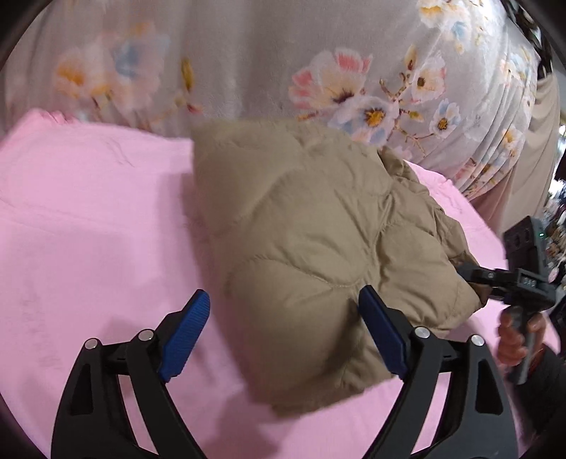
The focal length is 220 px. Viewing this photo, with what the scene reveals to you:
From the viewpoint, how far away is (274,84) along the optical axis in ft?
1.24

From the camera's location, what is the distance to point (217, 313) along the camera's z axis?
0.17 m

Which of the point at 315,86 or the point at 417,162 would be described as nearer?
the point at 315,86

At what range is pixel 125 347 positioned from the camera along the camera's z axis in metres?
0.06

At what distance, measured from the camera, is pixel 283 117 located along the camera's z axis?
1.472 ft

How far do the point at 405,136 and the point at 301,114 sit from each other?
373 millimetres

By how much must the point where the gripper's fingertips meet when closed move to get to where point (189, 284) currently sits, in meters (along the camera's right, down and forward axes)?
(-0.085, 0.016, 0.051)

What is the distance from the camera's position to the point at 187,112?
37.1cm

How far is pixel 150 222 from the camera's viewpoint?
8.43 inches

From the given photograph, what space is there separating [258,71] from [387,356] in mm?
465

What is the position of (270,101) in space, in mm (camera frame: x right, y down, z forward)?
(-26, -275, 408)

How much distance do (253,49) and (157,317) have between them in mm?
442

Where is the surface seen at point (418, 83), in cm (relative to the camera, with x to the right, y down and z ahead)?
(37.9, -40.9, 41.2)

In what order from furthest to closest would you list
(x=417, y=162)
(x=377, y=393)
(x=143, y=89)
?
(x=417, y=162) > (x=143, y=89) > (x=377, y=393)

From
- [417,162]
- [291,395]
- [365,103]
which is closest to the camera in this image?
[291,395]

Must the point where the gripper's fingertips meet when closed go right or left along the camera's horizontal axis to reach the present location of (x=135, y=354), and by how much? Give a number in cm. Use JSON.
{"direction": "left", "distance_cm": 5.1}

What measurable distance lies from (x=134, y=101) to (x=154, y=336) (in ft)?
1.50

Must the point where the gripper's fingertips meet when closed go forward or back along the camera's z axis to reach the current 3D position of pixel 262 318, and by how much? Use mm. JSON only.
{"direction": "back", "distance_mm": 21}

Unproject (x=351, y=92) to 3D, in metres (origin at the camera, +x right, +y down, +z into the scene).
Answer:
(0.166, -0.329, 0.426)

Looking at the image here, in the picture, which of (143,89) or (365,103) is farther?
(365,103)

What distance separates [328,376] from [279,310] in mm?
48

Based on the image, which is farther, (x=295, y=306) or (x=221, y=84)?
(x=221, y=84)

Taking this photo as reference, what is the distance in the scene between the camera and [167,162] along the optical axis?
0.31m

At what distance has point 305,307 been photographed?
10.7 cm

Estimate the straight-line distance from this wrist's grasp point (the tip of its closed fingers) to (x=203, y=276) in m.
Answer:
0.10

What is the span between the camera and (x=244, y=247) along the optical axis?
13.1cm

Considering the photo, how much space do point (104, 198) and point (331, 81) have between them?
1.582ft
